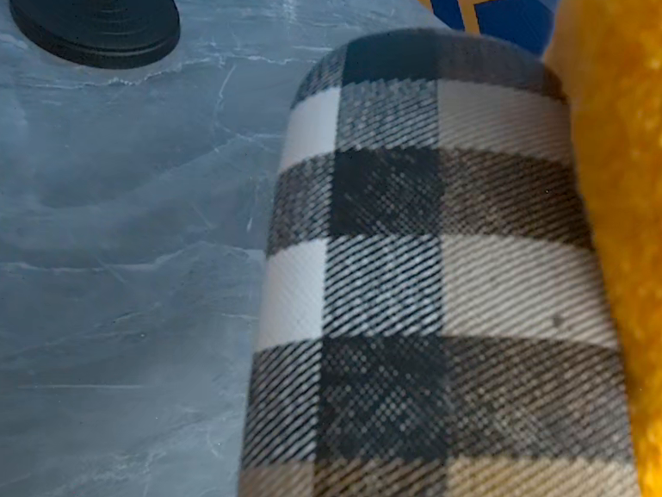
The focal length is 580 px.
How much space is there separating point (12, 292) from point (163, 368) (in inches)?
3.56

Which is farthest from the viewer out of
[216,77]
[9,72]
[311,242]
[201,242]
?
[216,77]

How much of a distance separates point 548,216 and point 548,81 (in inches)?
1.13

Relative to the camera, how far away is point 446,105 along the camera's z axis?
9.9 centimetres

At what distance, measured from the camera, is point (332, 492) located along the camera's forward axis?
7.2 cm

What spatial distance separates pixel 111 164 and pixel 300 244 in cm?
36.9

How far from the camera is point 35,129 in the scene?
43.6 centimetres

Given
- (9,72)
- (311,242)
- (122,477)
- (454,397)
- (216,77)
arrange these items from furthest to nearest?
(216,77) → (9,72) → (122,477) → (311,242) → (454,397)

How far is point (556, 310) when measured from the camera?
77 millimetres

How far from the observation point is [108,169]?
431 millimetres

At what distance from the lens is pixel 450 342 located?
0.252ft

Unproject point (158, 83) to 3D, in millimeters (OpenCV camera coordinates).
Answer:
(-124, -115, 489)

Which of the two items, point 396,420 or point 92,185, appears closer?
point 396,420

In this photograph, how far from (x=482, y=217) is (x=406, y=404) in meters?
0.029

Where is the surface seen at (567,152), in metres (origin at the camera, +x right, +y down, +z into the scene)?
(0.039, -0.015, 0.090)

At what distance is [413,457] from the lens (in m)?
0.071

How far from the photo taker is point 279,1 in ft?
1.938

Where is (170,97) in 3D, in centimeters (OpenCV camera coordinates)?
(-11.4, -10.4, 48.4)

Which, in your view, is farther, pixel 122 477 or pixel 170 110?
pixel 170 110

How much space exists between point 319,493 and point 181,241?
1.147 ft

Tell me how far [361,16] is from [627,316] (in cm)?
58.2

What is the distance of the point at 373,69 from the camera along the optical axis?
4.35 inches
